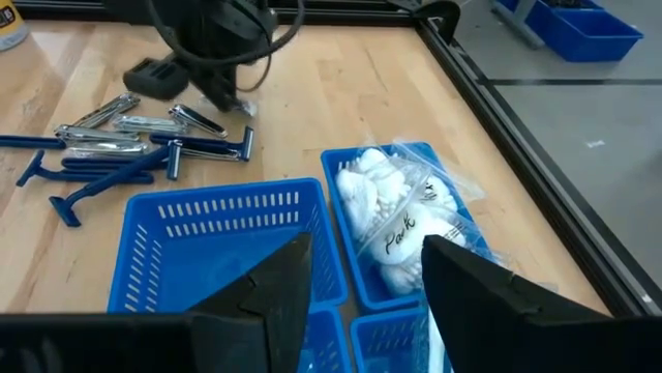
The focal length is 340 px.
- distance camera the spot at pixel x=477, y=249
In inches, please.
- 10.1 inches
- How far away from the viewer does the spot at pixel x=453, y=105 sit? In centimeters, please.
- 48.5 centimeters
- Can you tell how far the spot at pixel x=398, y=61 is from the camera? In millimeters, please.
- 545 millimeters
